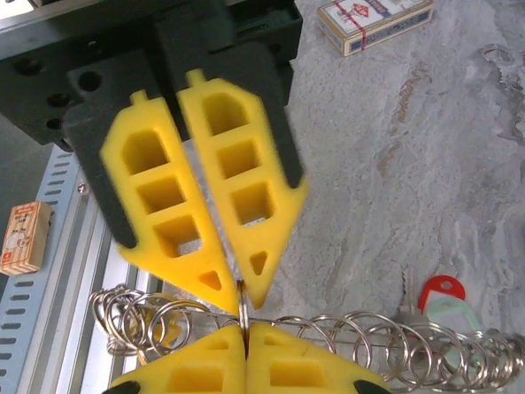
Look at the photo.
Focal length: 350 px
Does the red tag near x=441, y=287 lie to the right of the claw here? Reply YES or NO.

YES.

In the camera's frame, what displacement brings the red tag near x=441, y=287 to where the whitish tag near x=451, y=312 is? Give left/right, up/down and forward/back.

Right 0.001 meters, down 0.013 meters and back 0.009 meters.

